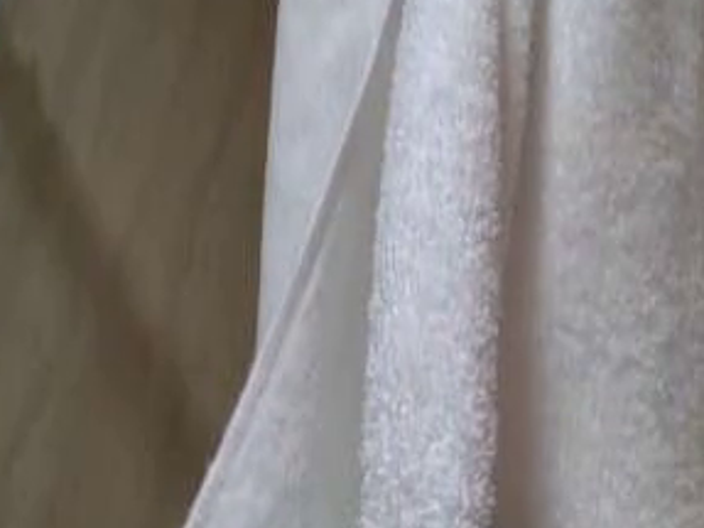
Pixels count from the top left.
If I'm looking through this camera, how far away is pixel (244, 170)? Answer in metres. about 1.237 m
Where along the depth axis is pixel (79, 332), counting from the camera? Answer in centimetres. about 104.2 cm
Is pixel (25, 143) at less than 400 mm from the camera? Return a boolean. false
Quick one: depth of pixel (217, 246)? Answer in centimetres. about 118.6 cm
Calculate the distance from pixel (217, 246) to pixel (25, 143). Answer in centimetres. about 28.4 cm
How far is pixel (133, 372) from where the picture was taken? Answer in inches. about 42.4 in
